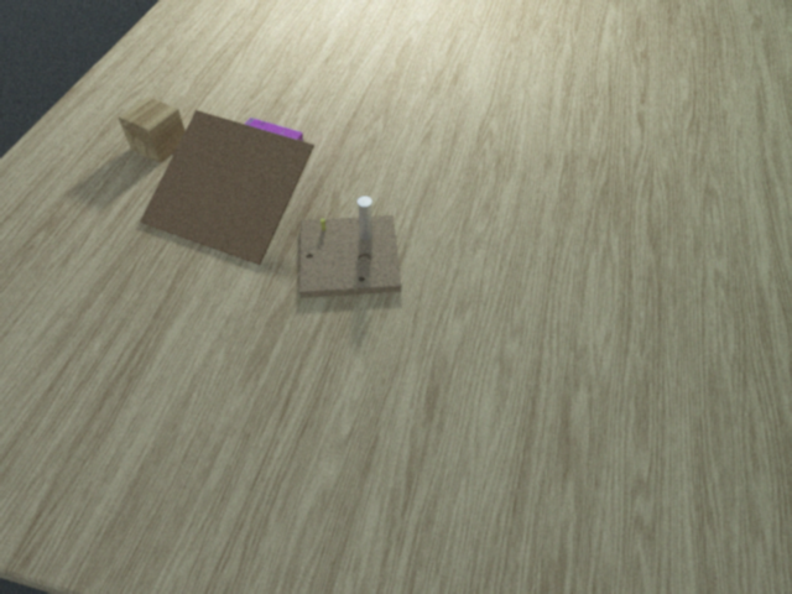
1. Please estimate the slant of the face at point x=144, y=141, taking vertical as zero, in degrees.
0
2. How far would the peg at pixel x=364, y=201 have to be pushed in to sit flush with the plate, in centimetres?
4
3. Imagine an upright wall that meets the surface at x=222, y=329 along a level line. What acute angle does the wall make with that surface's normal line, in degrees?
0
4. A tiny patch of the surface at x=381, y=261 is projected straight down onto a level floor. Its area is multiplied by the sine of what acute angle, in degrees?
90
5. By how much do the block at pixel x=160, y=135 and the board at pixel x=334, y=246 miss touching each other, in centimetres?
18
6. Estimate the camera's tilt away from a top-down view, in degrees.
39
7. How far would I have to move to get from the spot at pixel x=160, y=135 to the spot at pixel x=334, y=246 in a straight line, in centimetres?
23
